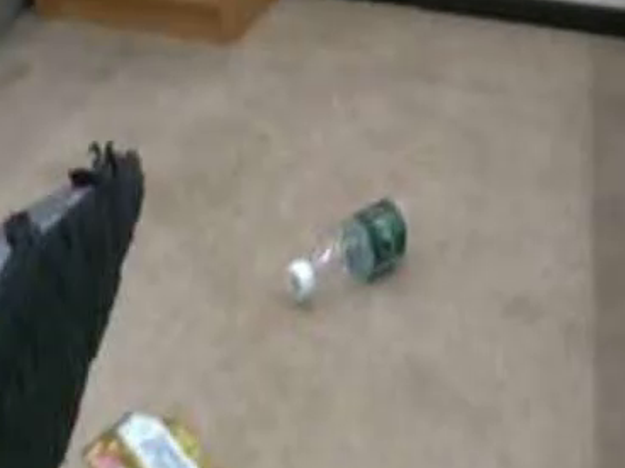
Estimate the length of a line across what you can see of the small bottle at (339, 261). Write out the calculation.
True span ≈ 15.2 cm
Opposite edges: (290, 289), (405, 224)
Span in the image = sqrt((405 - 290)^2 + (289 - 224)^2) = 132 px
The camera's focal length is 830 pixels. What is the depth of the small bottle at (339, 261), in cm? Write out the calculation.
Distance = focal length * true span / span in the image = 830 * 15.2 / 132 = 95.6 cm
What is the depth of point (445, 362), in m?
0.889
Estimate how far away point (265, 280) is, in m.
0.978
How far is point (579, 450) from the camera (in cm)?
79.8
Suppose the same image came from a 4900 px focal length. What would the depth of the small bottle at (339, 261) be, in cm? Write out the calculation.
Distance = focal length * true span / span in the image = 4900 * 15.2 / 132 = 564.2 cm
